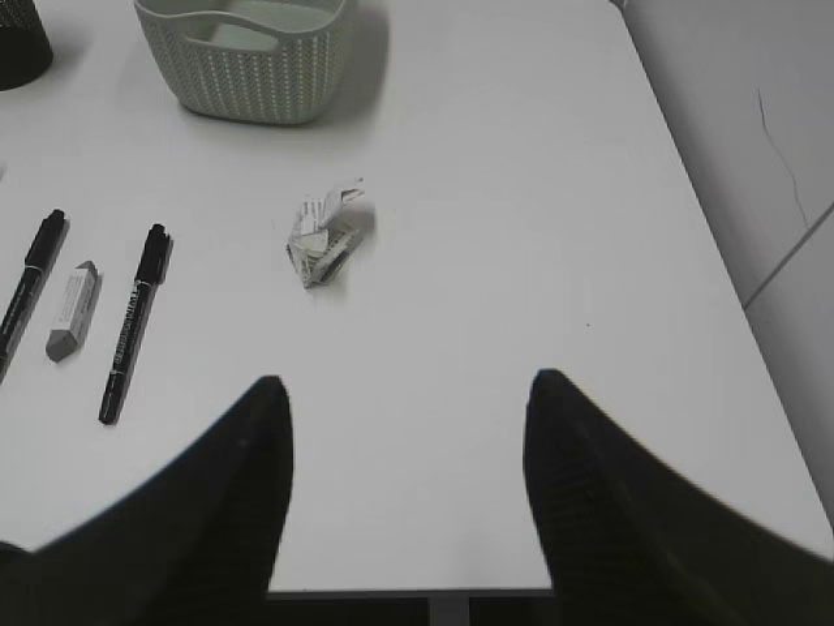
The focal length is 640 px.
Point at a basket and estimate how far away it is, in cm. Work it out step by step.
Pixel: (262, 61)
Opposite edges: (157, 61), (344, 61)
Span in the image = 344 - 157 = 187 px
True span ≈ 13.3 cm
Distance from the camera = focal length * true span / span in the image = 640 * 13.3 / 187 = 45.5 cm
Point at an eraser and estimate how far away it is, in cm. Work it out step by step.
Pixel: (73, 316)
Opposite edges: (58, 361), (91, 262)
Span in the image = sqrt((91 - 58)^2 + (361 - 262)^2) = 104 px
True span ≈ 6.3 cm
Distance from the camera = focal length * true span / span in the image = 640 * 6.3 / 104 = 38.8 cm
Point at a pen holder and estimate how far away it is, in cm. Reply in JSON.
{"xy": [24, 44], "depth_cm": 49.5}
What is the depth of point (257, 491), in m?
0.09
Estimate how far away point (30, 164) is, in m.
0.46
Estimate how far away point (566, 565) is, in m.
0.10
